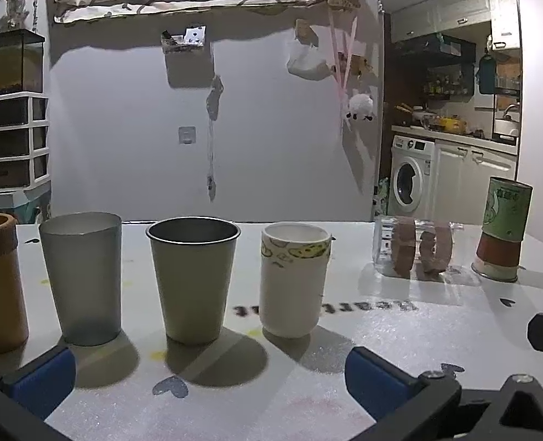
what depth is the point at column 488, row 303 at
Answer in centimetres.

~48.1 centimetres

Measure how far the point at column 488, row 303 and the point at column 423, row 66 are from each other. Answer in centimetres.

~353.0 centimetres

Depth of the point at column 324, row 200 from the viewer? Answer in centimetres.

~143.2 centimetres

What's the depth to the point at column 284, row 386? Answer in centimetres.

~31.2 centimetres

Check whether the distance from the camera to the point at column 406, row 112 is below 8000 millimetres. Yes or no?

Yes

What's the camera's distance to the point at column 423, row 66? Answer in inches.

~135.4 inches

